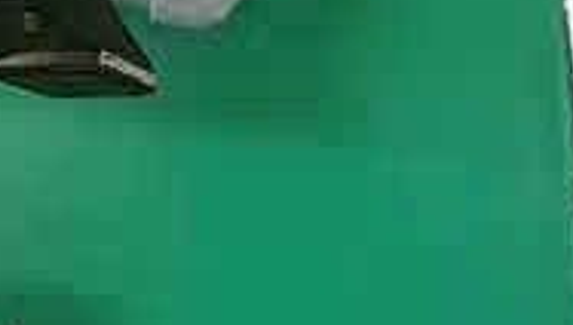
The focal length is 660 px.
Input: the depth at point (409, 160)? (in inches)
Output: 18.2 inches
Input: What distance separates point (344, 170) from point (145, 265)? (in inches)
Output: 5.5 inches
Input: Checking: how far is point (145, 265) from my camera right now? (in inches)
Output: 14.8 inches
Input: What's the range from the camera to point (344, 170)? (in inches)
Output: 17.4 inches
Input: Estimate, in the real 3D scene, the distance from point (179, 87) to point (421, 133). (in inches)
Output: 6.7 inches
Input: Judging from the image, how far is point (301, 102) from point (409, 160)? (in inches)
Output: 3.4 inches
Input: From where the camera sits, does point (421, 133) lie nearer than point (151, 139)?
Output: no
